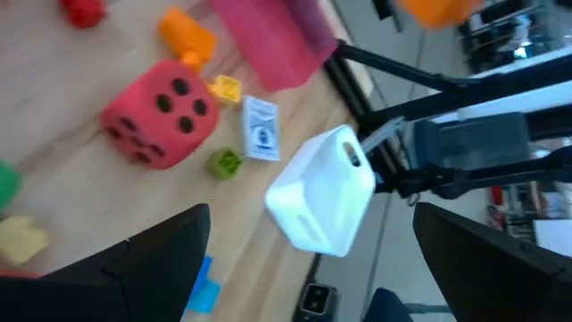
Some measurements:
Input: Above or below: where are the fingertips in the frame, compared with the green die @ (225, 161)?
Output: Below.
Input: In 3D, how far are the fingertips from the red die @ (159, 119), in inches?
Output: 7.6 inches.
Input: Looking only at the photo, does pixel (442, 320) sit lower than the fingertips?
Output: Yes.
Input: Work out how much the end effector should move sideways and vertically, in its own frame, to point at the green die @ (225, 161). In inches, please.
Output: 3.6 inches to the left, 2.7 inches down.
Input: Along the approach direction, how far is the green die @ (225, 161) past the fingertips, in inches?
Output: 9.9 inches.
